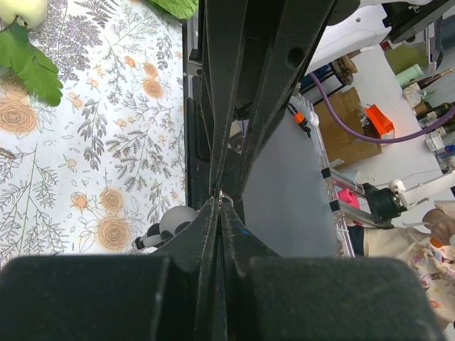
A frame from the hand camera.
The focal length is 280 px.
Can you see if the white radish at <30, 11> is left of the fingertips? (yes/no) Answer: Yes
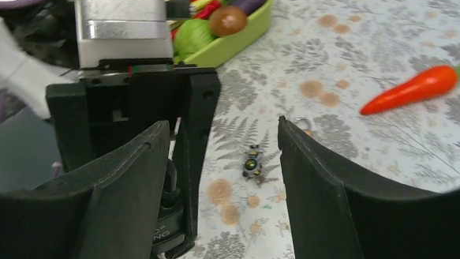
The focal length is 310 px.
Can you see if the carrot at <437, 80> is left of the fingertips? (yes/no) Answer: No
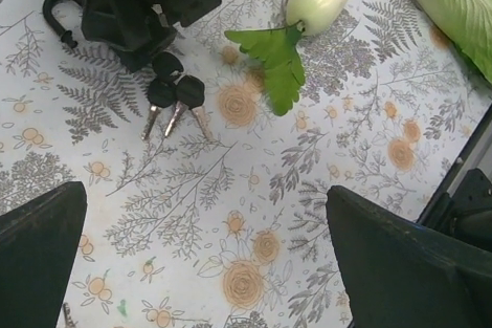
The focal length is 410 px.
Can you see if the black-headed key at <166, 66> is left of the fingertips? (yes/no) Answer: Yes
